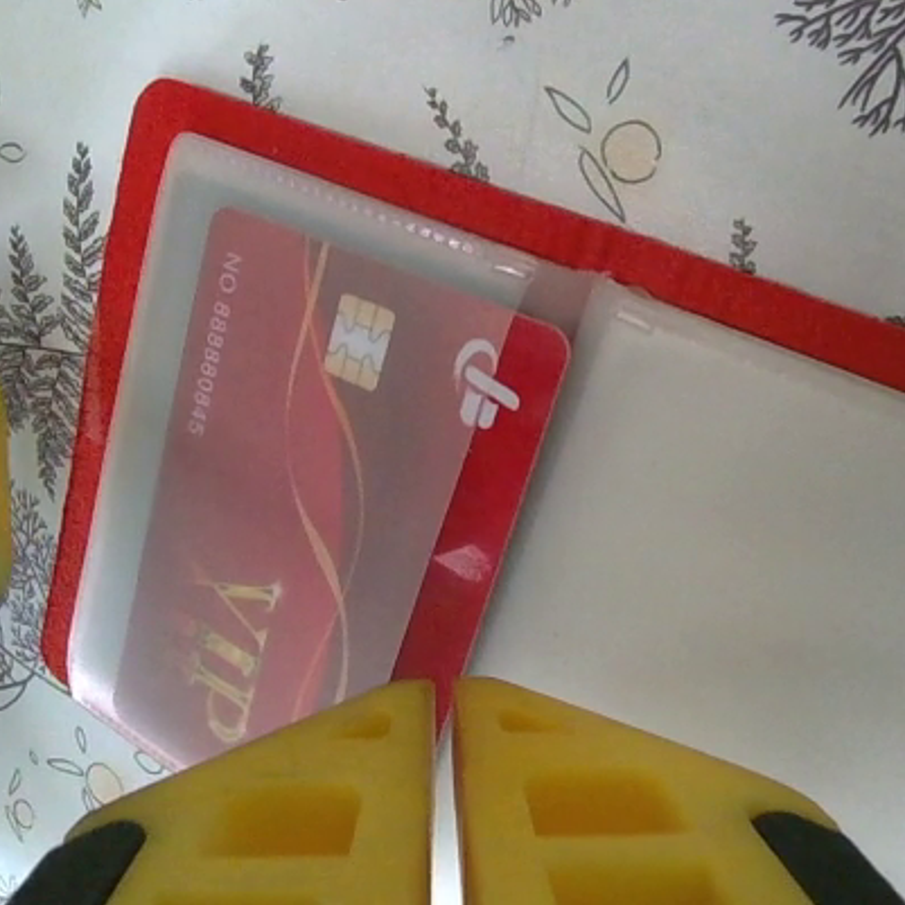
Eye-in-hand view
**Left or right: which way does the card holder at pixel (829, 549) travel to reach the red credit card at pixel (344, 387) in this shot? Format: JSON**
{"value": "left"}

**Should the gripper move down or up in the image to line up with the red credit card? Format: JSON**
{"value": "up"}

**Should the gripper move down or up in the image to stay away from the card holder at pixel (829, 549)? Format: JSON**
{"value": "down"}

